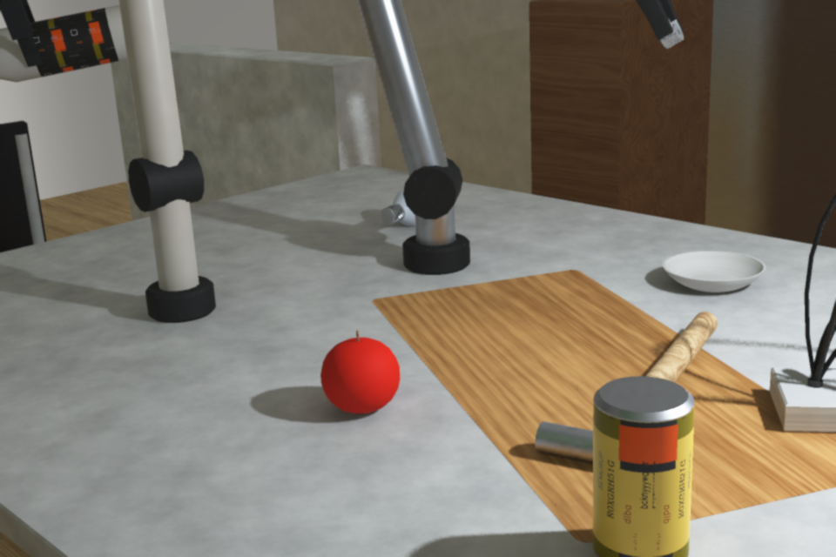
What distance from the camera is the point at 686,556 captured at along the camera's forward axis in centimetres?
72.7

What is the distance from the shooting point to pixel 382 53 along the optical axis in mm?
1300

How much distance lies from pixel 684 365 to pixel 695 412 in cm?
7.4

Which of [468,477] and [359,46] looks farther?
[359,46]

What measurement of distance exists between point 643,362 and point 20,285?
83.1 centimetres

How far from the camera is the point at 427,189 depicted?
1.334 m

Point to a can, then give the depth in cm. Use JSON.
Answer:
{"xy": [642, 468], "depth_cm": 69.0}

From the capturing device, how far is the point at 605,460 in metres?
0.704

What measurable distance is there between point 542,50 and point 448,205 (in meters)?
1.528

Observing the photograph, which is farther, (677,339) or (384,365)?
(677,339)

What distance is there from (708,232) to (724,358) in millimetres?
455

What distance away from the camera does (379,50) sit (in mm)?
1302

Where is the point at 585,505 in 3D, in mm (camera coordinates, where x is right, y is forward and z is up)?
(128, 810, -173)

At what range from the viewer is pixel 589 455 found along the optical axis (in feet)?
2.817

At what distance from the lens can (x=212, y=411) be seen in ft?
3.294

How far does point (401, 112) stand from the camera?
1320 mm

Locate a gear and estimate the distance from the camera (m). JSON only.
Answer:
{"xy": [673, 37], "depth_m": 1.254}

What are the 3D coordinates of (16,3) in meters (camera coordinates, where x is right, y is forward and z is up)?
(-0.521, 1.377, 0.356)

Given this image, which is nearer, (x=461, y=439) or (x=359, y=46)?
(x=461, y=439)
